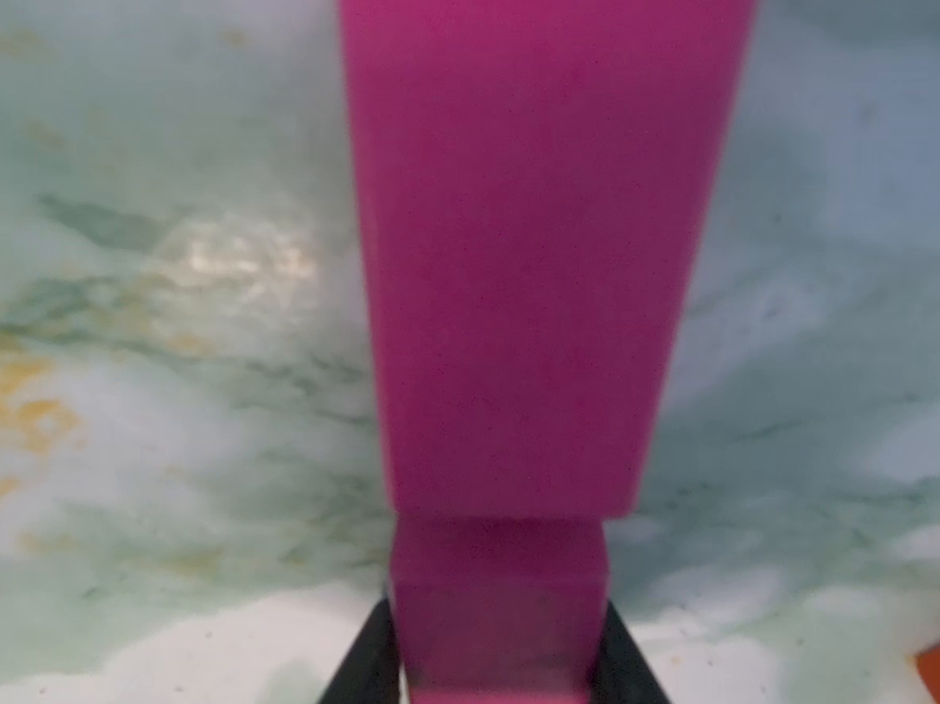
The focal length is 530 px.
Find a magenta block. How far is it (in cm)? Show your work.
Pixel: (495, 644)
Opposite edges: (398, 648), (595, 655)
Size in pixels = √((595 − 398)² + (655 − 648)²) = 197 px
Real size ≈ 2.8 cm
Distance from the camera = focal length × real size ÷ size in pixels = 530 × 2.8 ÷ 197 = 7.5 cm
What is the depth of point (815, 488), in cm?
8.2
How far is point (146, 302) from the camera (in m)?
0.064
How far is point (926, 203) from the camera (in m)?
0.059
